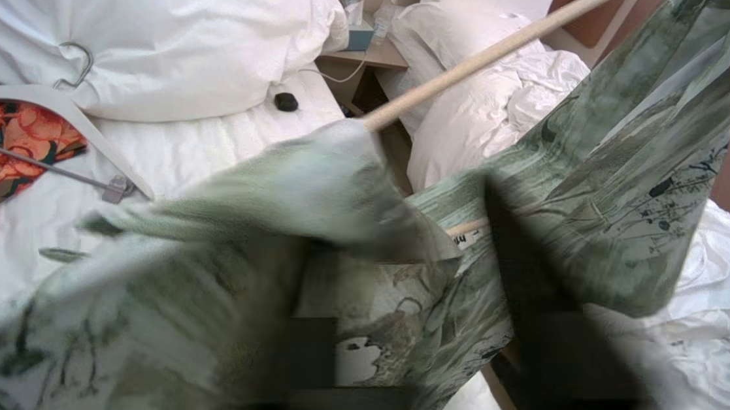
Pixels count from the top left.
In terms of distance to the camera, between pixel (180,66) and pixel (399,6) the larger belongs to pixel (399,6).
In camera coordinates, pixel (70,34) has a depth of 747 mm.
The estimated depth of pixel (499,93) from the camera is 1385 mm.
